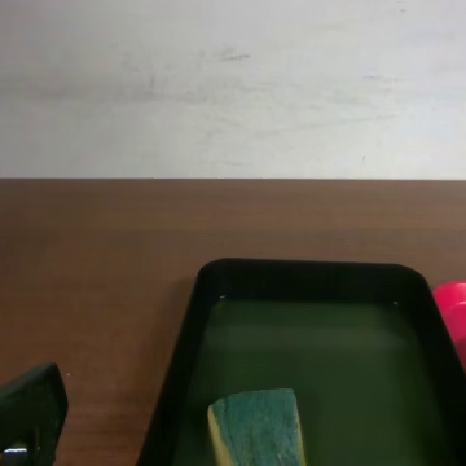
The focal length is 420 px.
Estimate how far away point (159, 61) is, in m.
0.55
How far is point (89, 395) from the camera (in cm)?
28.8
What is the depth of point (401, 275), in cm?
35.8
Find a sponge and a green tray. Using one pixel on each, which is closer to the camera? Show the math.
Sponge: pixel (256, 427), depth ≈ 23.9 cm
Green tray: pixel (304, 271), depth ≈ 36.8 cm
Comparison: 23.9 < 36.8
Closer to the camera: sponge
